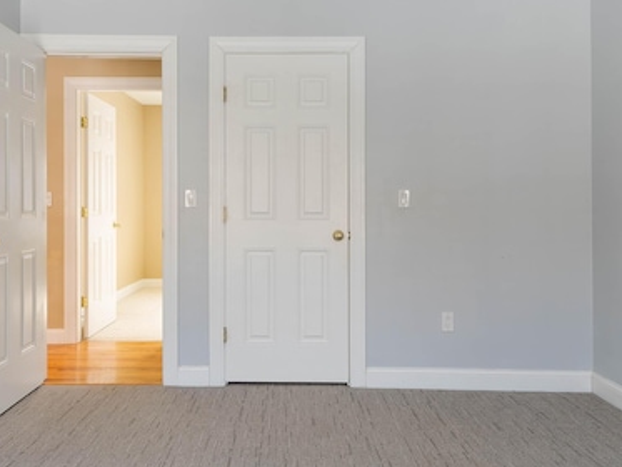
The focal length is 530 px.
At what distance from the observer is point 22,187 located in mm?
2852

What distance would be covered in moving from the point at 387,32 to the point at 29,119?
218cm

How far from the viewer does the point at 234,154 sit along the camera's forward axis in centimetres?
323

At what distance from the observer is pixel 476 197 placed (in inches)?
127

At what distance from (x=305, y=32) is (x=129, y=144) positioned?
13.3 ft

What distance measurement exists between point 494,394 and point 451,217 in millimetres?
1078

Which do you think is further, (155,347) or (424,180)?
(155,347)

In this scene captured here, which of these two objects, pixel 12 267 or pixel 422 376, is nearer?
pixel 12 267

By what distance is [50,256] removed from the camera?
13.8 feet

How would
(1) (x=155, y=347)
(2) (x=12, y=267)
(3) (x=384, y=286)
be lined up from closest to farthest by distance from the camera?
1. (2) (x=12, y=267)
2. (3) (x=384, y=286)
3. (1) (x=155, y=347)

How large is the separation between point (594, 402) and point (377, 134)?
1.98 metres

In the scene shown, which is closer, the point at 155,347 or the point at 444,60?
the point at 444,60

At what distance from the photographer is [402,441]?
253cm

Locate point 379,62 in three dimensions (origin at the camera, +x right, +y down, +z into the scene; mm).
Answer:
(415, -1051, 3205)

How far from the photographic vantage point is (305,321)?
3.30m

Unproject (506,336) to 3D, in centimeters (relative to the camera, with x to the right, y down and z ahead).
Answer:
(118, 62, 328)

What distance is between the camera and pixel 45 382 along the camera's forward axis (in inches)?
129

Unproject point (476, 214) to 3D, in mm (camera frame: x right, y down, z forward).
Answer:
(998, -122, 3240)

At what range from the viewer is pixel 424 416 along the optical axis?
284 centimetres

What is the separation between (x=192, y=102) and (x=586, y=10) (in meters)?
2.45

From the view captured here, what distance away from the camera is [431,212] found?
3.24 metres

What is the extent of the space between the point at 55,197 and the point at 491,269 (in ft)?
11.1

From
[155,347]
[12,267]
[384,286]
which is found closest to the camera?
[12,267]
